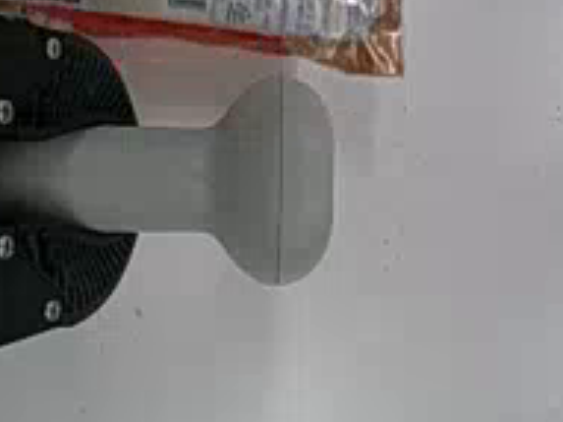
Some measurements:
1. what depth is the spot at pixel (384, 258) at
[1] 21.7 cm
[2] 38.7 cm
2
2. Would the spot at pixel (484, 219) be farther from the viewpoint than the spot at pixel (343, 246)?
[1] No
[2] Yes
2
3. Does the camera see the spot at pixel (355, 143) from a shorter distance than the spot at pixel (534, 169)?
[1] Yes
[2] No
1
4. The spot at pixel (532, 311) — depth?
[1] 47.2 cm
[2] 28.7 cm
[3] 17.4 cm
1
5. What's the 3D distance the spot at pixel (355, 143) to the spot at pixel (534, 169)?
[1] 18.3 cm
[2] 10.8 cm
1
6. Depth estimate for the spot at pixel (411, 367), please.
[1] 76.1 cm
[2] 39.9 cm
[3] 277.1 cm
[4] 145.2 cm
2
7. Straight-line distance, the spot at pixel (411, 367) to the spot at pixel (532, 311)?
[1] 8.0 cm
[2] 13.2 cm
2
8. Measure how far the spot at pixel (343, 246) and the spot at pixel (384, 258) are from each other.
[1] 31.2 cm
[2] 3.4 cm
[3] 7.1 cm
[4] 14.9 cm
2
